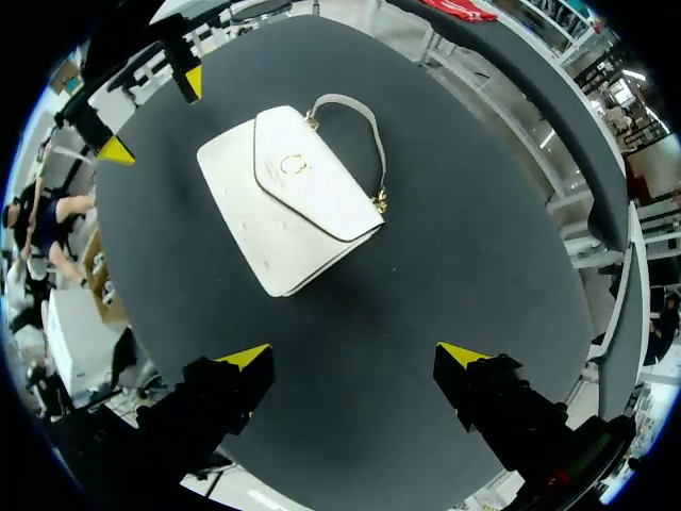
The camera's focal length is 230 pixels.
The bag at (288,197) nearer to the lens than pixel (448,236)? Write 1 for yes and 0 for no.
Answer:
1
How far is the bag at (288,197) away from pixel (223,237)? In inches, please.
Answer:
4.6
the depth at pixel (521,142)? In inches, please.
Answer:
47.4
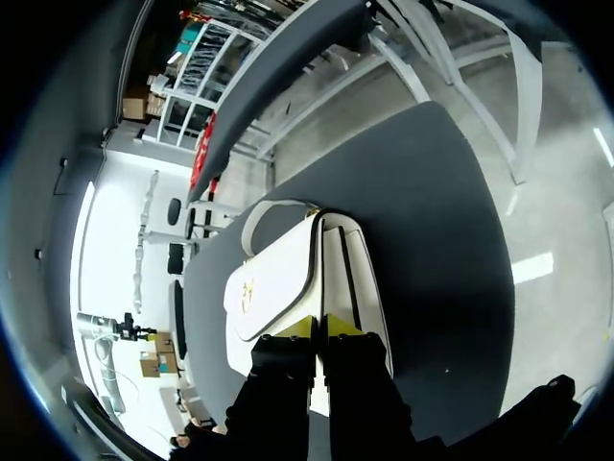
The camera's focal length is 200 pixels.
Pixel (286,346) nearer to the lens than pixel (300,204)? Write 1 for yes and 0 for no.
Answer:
1
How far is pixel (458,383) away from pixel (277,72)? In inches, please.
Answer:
31.9
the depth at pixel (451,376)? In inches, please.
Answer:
3.7
